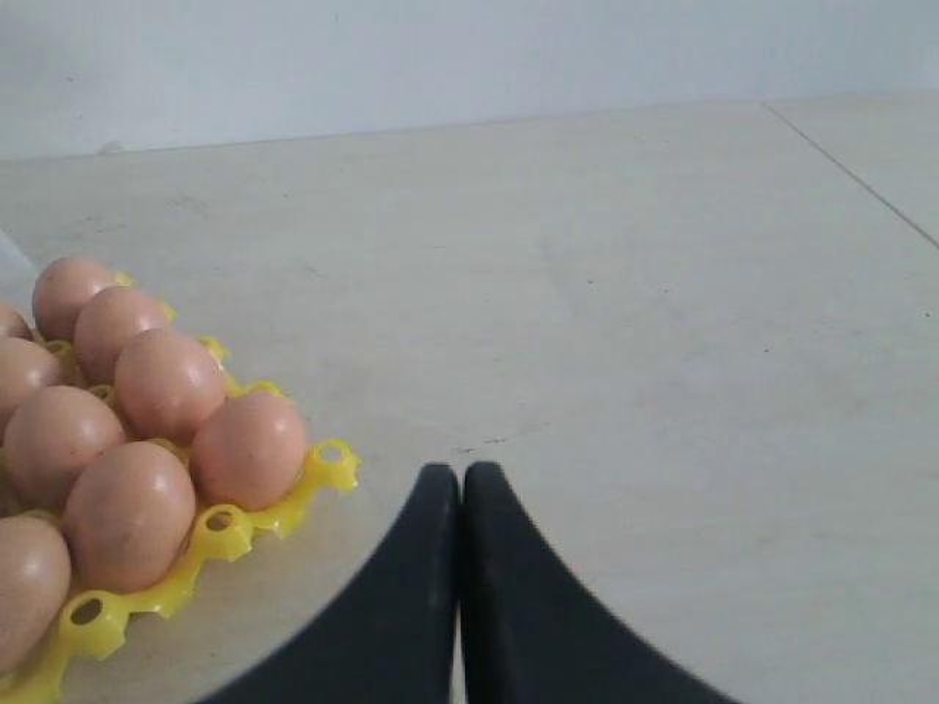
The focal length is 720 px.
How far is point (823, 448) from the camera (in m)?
0.324
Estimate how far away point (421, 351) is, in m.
0.389
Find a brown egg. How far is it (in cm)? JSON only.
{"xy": [132, 502], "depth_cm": 22.7}
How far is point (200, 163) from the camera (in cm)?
60.2
